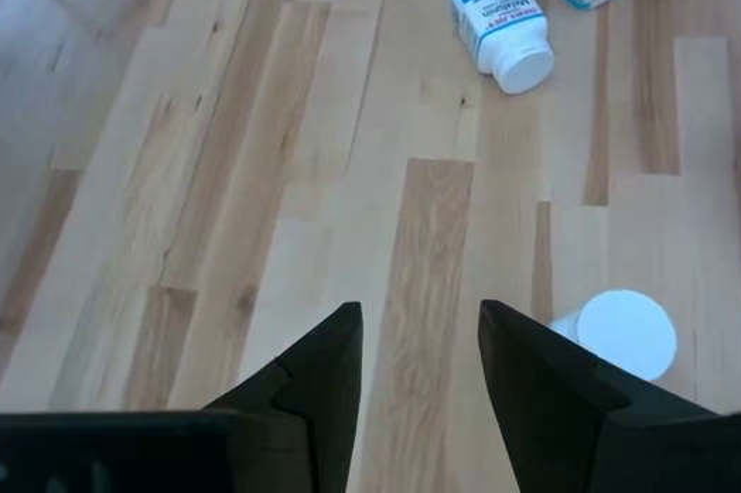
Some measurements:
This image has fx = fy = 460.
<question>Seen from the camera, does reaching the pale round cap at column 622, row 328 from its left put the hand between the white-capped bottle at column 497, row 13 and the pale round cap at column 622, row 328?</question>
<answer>Yes</answer>
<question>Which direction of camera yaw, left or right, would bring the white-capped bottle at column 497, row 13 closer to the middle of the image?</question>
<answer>Right</answer>
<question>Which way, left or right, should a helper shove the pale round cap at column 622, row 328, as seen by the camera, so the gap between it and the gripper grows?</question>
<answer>Right</answer>
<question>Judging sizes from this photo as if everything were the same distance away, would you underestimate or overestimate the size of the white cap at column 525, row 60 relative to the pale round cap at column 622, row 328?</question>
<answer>Underestimate</answer>
